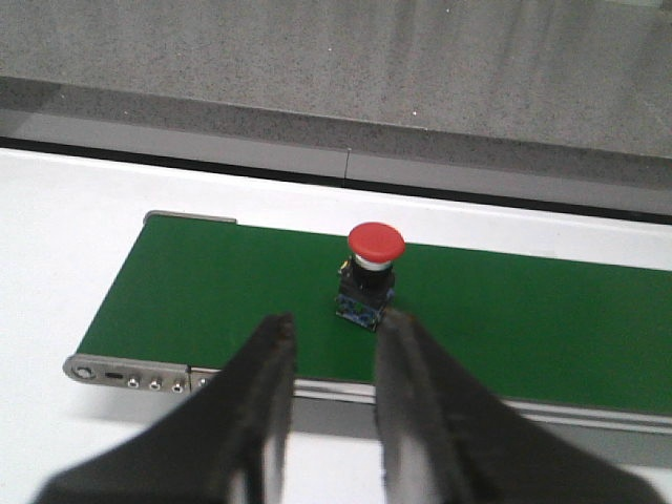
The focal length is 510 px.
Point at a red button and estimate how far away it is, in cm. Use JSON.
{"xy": [376, 242], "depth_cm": 34.2}
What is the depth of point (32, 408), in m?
0.38
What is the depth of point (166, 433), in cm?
6.9
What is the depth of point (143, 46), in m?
0.64
